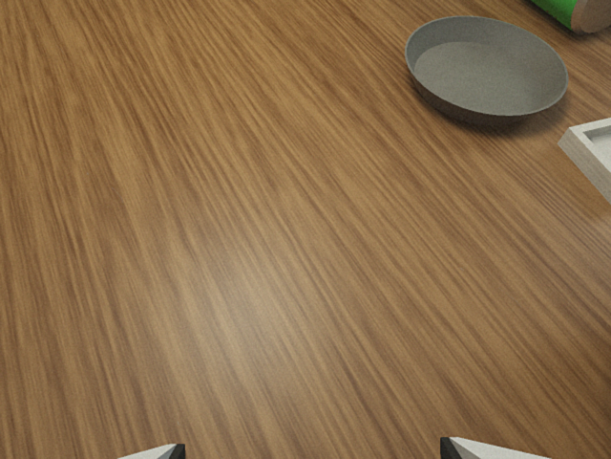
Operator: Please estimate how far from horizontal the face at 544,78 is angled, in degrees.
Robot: 56 deg
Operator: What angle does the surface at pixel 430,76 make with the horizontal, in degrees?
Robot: 0 deg
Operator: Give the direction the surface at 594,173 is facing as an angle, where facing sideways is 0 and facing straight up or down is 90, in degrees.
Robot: 0 deg
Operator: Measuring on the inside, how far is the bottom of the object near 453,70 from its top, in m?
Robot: 0.015 m
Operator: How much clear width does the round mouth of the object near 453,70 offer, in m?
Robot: 0.105 m
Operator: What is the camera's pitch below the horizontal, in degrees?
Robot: 56 deg
